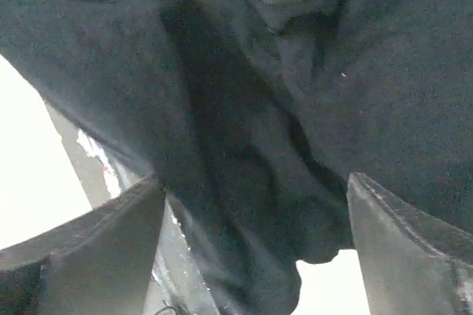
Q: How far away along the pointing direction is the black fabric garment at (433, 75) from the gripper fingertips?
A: 0.043 m.
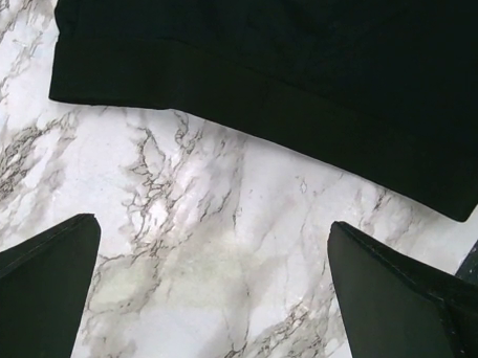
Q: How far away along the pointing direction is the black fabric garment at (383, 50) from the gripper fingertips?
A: 0.140 m.
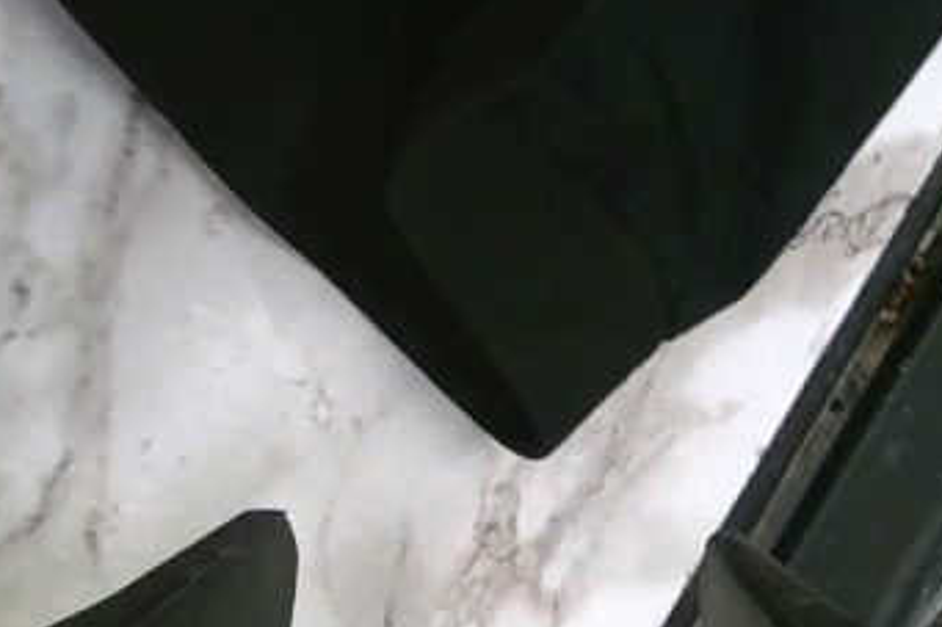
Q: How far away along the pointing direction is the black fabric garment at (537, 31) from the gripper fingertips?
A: 0.071 m.
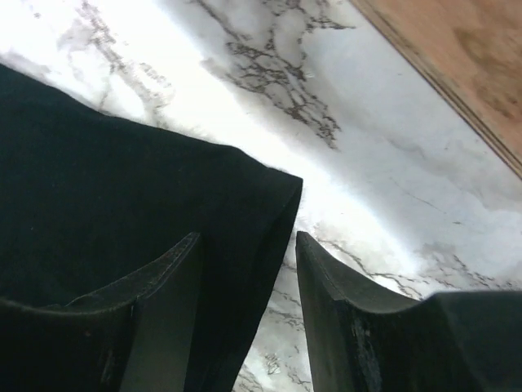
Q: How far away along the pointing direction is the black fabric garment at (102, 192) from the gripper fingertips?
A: 0.014 m.
